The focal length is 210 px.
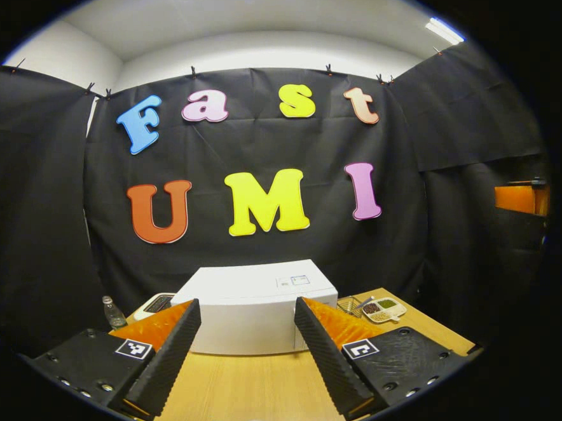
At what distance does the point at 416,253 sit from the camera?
899 mm

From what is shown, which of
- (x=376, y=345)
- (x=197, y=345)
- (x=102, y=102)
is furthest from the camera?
(x=102, y=102)

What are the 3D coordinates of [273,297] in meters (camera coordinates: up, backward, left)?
(-0.215, -0.406, 0.012)

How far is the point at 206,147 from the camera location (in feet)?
2.647

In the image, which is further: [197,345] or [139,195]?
[139,195]

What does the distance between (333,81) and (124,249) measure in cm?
148.1

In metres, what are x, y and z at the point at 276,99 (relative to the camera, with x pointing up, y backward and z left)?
(0.625, -0.870, 0.005)

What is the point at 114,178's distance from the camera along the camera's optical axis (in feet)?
2.213

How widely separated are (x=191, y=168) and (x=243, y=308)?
67.1cm

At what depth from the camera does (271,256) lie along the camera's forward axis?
0.828 metres

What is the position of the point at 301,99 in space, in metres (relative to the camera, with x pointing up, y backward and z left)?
(0.641, -0.894, -0.122)

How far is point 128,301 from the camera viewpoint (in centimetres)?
66.6

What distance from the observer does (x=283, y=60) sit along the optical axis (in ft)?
2.974

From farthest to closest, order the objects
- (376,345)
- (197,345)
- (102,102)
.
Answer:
(102,102), (197,345), (376,345)

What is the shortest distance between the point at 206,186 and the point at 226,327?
622 mm

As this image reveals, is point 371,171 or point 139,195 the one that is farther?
point 371,171

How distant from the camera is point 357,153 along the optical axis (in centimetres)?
90.4

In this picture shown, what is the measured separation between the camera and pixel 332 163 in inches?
34.76

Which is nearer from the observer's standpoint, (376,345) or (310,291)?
(376,345)

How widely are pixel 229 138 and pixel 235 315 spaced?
779 mm

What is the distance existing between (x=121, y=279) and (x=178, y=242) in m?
0.380

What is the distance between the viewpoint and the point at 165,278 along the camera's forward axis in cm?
71.8

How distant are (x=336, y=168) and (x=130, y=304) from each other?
48.02 inches
